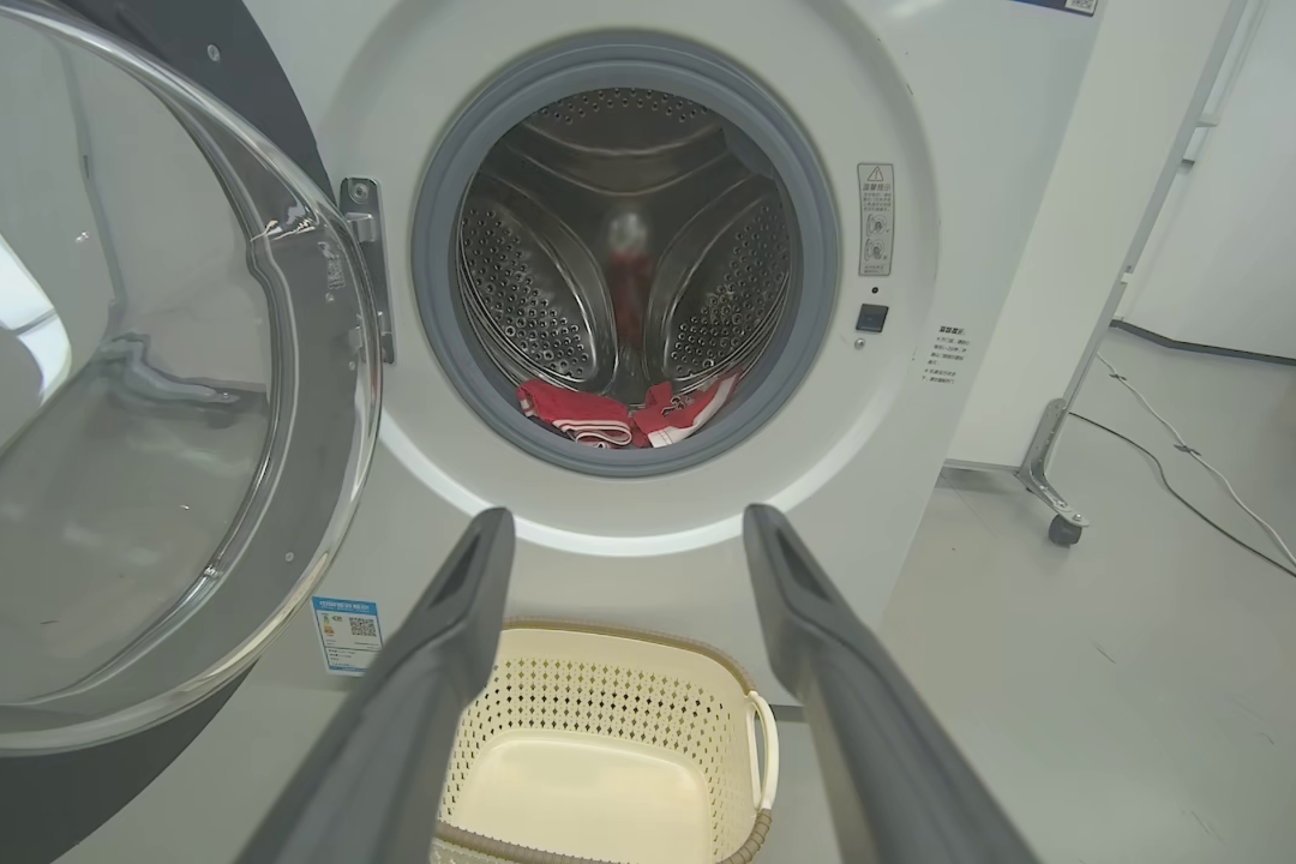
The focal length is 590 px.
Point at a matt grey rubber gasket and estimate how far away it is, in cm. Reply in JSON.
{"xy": [651, 61], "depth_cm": 39.3}
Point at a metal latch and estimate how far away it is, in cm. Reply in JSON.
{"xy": [358, 190], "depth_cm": 43.5}
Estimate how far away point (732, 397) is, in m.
0.522
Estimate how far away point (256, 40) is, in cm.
30.7
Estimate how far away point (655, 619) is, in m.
0.594
